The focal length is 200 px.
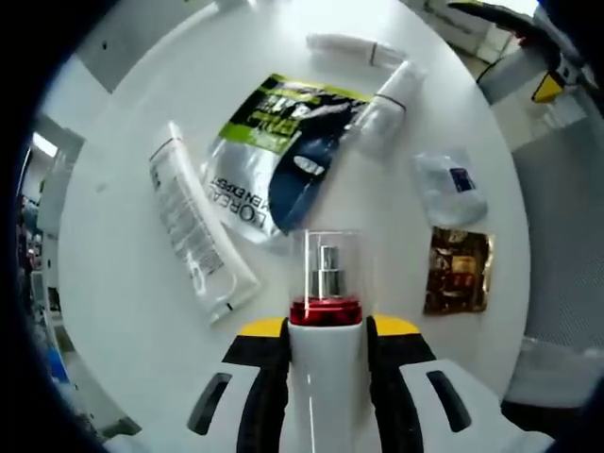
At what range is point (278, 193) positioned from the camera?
13.8 cm

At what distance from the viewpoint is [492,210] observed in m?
0.129

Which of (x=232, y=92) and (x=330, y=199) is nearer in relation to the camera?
(x=330, y=199)

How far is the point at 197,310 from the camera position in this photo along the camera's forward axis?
0.431ft

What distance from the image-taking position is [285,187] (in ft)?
0.455

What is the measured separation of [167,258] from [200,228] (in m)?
0.063

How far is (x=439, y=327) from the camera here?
0.118 m

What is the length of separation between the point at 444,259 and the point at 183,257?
19.1 centimetres

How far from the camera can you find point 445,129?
0.144 meters

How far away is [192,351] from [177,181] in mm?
144

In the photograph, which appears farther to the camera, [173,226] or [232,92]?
[232,92]

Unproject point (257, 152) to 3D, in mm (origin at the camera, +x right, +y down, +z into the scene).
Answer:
(-51, -64, 145)

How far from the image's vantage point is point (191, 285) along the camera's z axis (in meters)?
0.135

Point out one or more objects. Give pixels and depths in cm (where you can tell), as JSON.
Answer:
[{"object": "white tube", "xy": [193, 231], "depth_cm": 12.2}, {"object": "brown-gold sachet", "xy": [458, 269], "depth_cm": 12.2}, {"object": "white spray bottle", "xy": [326, 363], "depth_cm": 8.4}, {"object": "clear packet", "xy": [451, 189]}]

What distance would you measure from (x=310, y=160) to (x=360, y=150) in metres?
0.039

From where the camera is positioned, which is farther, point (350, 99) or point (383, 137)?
point (350, 99)

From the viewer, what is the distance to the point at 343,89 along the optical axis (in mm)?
157

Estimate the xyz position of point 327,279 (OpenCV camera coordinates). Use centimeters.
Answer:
(0.3, 2.5, 10.4)
